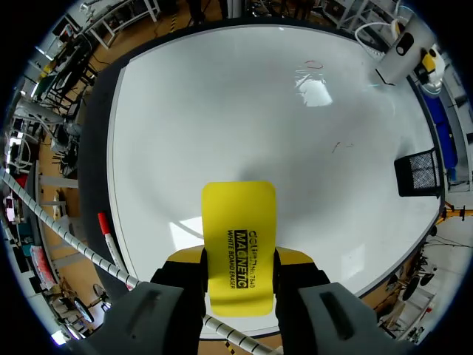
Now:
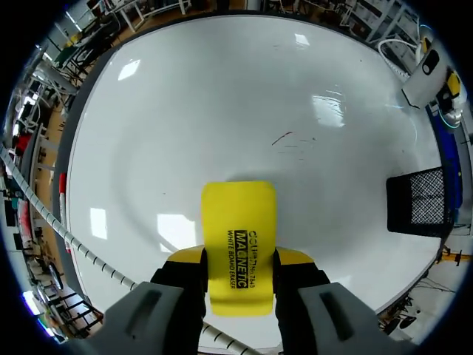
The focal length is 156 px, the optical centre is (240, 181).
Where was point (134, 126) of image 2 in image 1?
[209, 148]
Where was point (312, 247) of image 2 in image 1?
[362, 215]
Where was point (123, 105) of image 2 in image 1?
[179, 126]
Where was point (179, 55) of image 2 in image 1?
[224, 71]
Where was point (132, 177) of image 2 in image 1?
hidden
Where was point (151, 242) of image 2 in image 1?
hidden
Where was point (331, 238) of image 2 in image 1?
[370, 207]
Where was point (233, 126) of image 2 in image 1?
[306, 143]
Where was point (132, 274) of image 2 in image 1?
hidden
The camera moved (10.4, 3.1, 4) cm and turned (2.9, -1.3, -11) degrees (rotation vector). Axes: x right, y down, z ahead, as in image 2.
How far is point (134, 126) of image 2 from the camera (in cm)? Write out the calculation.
In image 1: (209, 148)
Lens distortion: too large to triangulate
Estimated depth ≈ 14.9 cm
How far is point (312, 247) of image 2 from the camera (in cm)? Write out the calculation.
In image 1: (362, 215)
Lens distortion: too large to triangulate
Estimated depth ≈ 12.9 cm
